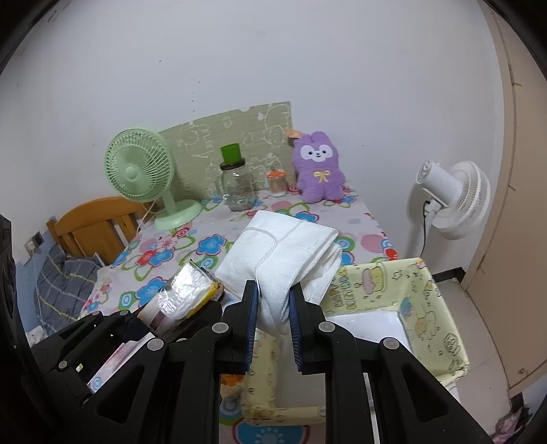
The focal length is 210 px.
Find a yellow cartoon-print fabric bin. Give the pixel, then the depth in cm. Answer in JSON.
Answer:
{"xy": [424, 301], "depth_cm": 18.2}

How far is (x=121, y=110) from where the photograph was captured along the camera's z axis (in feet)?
1.707

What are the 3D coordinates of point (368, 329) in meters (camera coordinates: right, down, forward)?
(0.127, 0.126, 0.237)

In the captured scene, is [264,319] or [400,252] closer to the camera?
[264,319]

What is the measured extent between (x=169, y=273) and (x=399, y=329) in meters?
0.442

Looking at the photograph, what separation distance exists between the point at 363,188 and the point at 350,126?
22.9 cm

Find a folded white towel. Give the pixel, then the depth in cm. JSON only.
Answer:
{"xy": [280, 246], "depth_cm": 12.8}

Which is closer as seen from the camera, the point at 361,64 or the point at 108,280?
the point at 108,280

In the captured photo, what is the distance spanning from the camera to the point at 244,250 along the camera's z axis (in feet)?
0.462

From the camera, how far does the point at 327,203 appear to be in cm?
55.6

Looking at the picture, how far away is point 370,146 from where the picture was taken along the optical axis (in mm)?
608

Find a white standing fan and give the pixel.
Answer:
(455, 202)

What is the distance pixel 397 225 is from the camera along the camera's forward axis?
774 millimetres

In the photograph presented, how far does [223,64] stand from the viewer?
1.546 ft

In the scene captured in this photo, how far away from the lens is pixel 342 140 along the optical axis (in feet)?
1.985

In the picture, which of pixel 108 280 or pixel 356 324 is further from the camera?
pixel 108 280

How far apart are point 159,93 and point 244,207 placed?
0.498 meters

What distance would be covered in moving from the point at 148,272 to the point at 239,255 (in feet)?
1.315

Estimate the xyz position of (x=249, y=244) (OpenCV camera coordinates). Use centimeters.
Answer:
(-1.6, 0.7, 14.3)

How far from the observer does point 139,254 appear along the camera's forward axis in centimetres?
49.8
